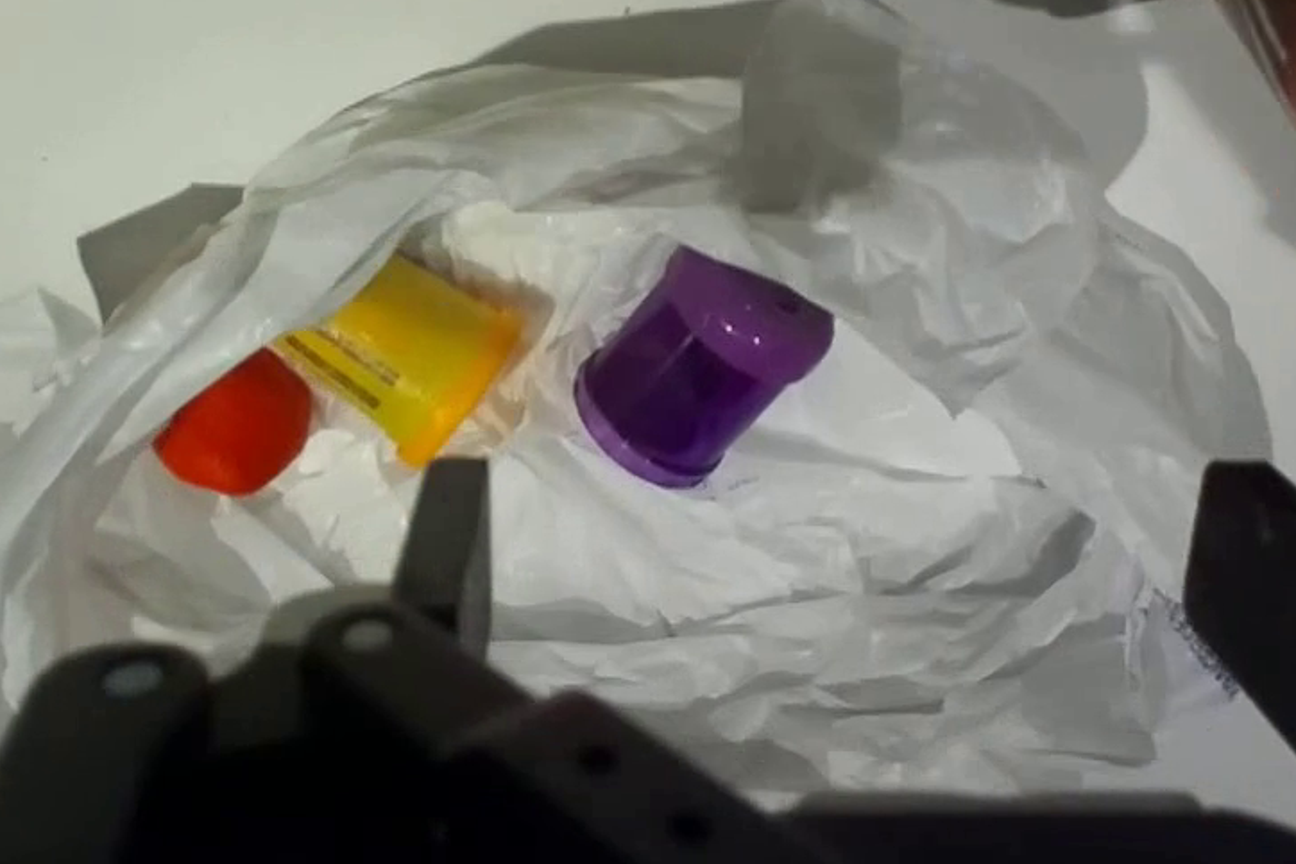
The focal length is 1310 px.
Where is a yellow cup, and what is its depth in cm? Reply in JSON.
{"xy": [407, 353], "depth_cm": 33.4}
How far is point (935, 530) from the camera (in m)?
0.40
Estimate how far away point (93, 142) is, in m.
0.36
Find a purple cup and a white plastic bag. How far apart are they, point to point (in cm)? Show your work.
Purple cup: at (707, 369), depth ≈ 32.9 cm
White plastic bag: at (1040, 263), depth ≈ 26.0 cm
Difference in the image plane ≈ 6.4 cm
Depth difference = 32.9 - 26.0 = 6.9 cm
Distance = sqrt(difference in the image plane^2 + depth difference^2) = sqrt(6.4^2 + 6.9^2) = 9.4 cm
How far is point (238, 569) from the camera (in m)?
0.41
